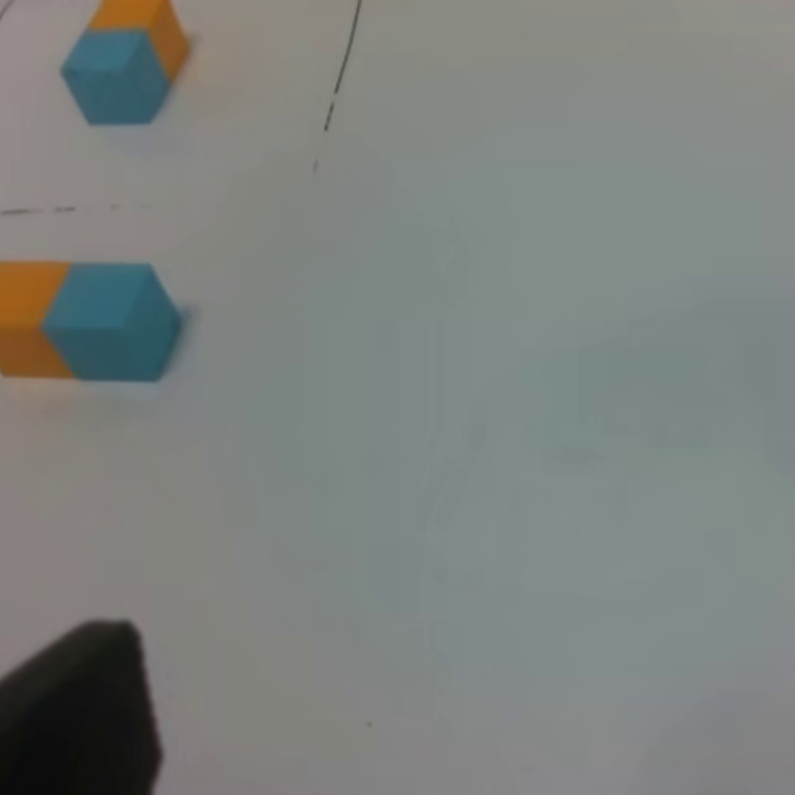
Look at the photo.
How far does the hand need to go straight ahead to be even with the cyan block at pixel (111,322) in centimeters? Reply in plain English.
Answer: The forward distance from the fingertips along the gripper's axis to the cyan block at pixel (111,322) is 32.7 centimeters.
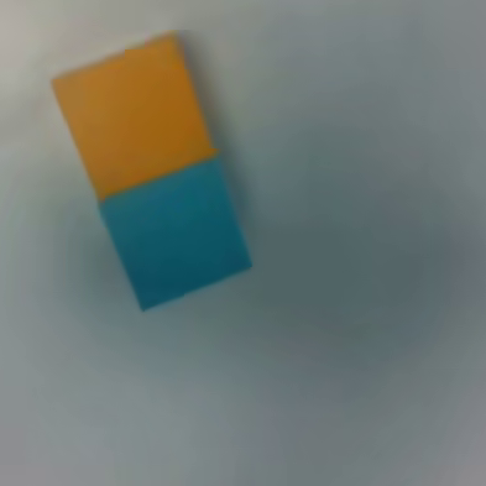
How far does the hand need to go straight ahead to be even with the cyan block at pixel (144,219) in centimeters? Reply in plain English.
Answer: The forward distance from the fingertips along the gripper's axis to the cyan block at pixel (144,219) is 13.1 centimeters.
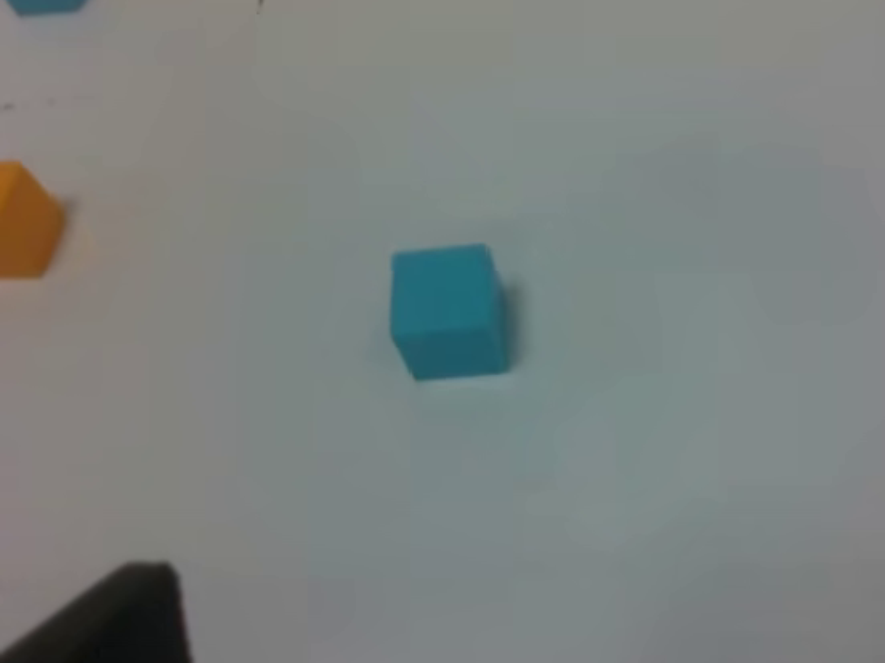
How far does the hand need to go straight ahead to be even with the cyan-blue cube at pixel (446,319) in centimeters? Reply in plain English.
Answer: The forward distance from the fingertips along the gripper's axis to the cyan-blue cube at pixel (446,319) is 25.1 centimeters.
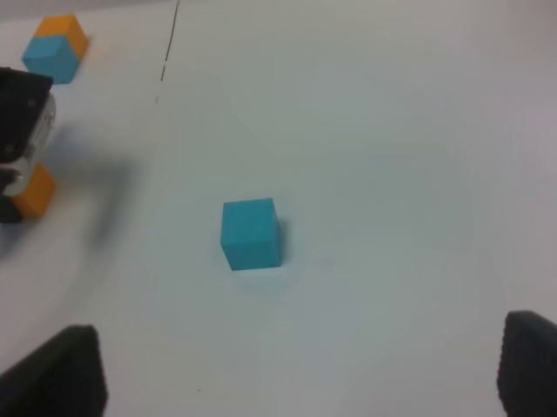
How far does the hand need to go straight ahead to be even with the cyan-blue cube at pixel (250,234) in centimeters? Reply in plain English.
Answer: The forward distance from the fingertips along the gripper's axis to the cyan-blue cube at pixel (250,234) is 25.5 centimeters.
